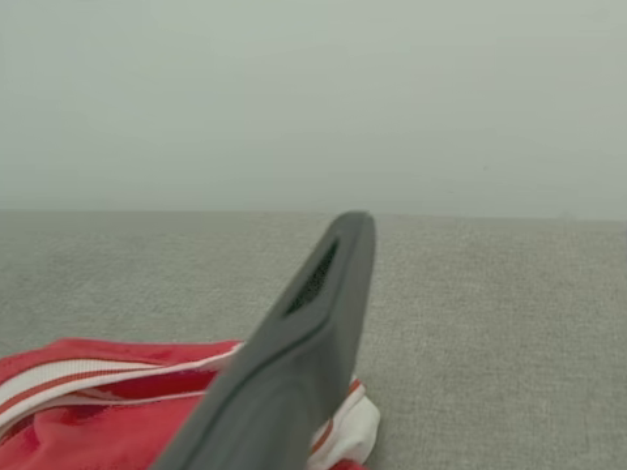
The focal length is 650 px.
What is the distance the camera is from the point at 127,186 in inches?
32.86

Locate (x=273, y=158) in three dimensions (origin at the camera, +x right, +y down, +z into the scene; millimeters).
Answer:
(-42, -87, 748)

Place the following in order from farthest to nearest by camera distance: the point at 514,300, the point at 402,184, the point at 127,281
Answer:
the point at 402,184
the point at 127,281
the point at 514,300

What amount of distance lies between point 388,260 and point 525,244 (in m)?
0.102

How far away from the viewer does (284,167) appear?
0.749m

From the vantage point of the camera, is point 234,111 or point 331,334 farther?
point 234,111

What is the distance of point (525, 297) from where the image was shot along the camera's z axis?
393 mm

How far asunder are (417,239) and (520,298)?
0.115 m

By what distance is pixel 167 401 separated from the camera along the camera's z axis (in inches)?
10.11

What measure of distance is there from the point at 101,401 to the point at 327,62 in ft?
1.592

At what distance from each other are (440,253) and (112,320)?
21.7 cm

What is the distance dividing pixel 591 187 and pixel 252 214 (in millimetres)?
347

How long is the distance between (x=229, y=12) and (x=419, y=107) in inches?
8.44

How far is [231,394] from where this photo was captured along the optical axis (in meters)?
0.080

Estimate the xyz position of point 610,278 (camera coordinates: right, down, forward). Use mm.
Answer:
(195, 31, 397)

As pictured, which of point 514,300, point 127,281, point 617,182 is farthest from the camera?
point 617,182

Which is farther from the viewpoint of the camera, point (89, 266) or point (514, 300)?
point (89, 266)

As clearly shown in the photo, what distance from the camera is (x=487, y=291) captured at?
1.332 ft

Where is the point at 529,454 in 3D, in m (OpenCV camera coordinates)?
(0.099, 0.104, 0.290)

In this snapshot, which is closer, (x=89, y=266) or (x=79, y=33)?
(x=89, y=266)

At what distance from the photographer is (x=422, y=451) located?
0.307 metres

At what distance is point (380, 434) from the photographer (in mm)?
321

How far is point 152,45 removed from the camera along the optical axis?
2.390ft
